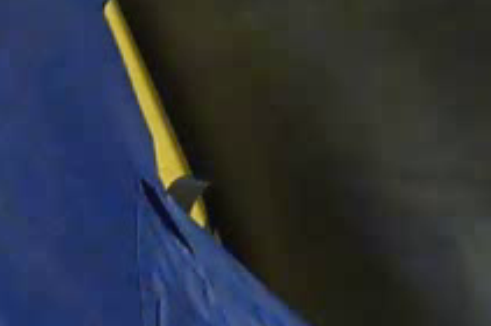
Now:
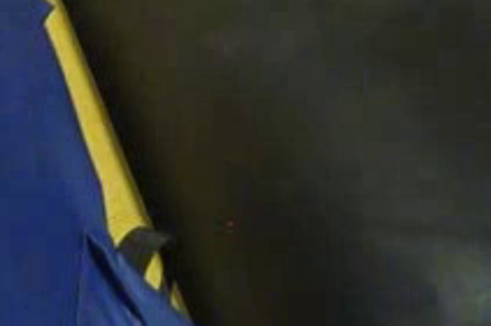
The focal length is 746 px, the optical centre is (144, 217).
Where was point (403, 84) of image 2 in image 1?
[413, 52]
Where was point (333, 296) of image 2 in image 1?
[357, 242]
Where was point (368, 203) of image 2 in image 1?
[385, 158]
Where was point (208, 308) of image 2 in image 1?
[246, 249]
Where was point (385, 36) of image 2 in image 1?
[395, 9]
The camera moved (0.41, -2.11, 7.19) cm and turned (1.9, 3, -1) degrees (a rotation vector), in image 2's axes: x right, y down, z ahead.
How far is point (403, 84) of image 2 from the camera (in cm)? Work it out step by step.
Match in image 1: (413, 52)
Lens distortion: too large to triangulate
Depth by eye: about 51.3 cm
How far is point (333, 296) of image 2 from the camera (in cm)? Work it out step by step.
Match in image 1: (357, 242)
Lens distortion: too large to triangulate
Depth by eye: about 55.7 cm
